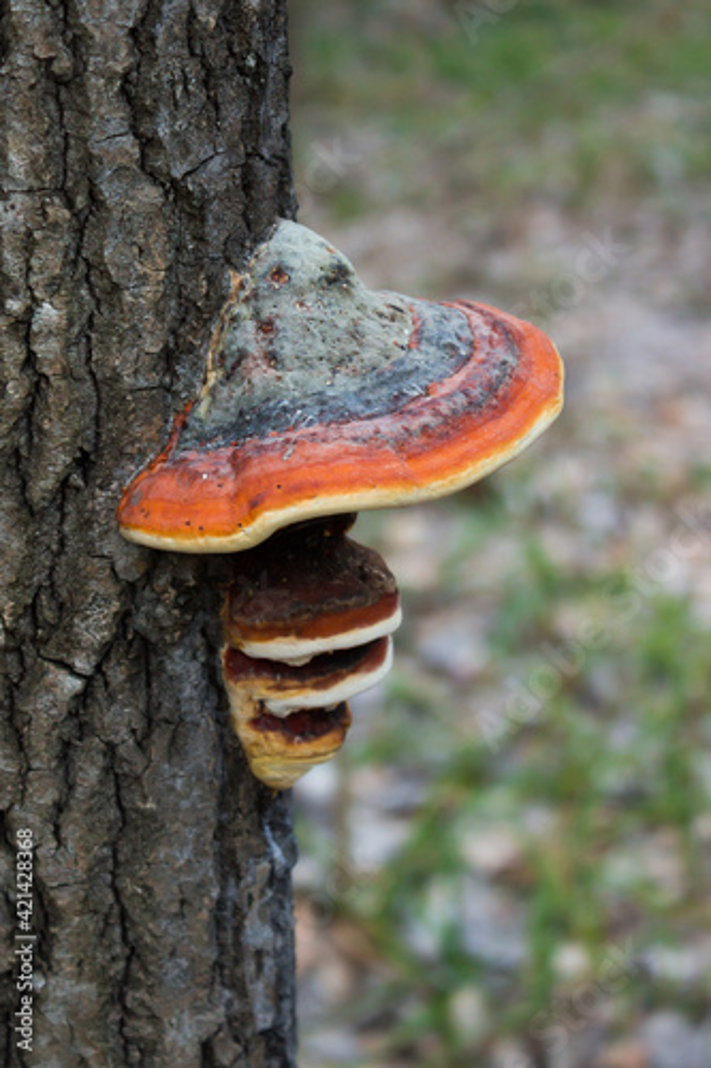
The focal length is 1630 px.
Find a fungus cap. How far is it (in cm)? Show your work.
Position in the image: (338, 402)
Opposite edges: (124, 492), (543, 334)
Size in the image = sqrt((543 - 124)^2 + (492 - 334)^2) = 448 px
Real size: about 15.0 cm
Distance = focal length * real size / size in the image = 1630 * 15.0 / 448 = 54.6 cm
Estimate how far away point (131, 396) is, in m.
0.551
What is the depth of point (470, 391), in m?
0.552
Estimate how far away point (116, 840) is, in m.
0.592
